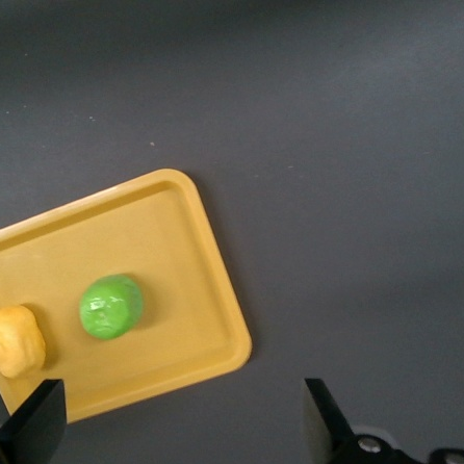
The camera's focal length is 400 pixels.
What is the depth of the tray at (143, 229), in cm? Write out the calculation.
Actual size ≈ 26.1 cm
Opposite edges: (62, 206), (133, 401)
Size in pixels = sqrt((133 - 62)^2 + (401 - 206)^2) = 208 px
Distance from the camera = focal length * actual size / size in pixels = 400 * 26.1 / 208 = 50.2 cm
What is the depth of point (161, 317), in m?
0.520
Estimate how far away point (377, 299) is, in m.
0.510
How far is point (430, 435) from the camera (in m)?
0.535
